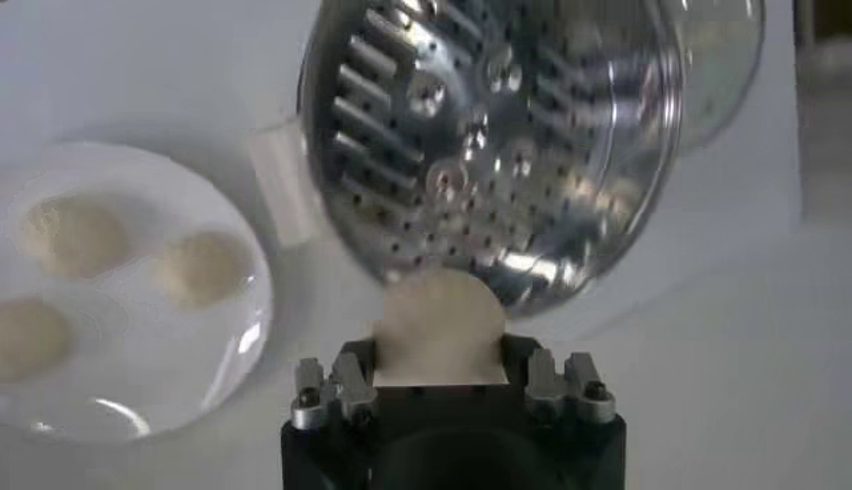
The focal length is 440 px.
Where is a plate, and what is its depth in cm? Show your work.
Position in the image: (160, 380)
Edges: (137, 149), (137, 440)
Apparent span = 440 - 149 = 291 px
Actual span ≈ 31.4 cm
Depth = focal length × actual span / apparent span = 440 × 31.4 / 291 = 47.5 cm
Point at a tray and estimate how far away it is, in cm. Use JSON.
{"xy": [493, 135], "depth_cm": 38.8}
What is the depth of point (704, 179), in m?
0.66
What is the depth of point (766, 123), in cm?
66.3
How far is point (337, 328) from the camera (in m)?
0.54
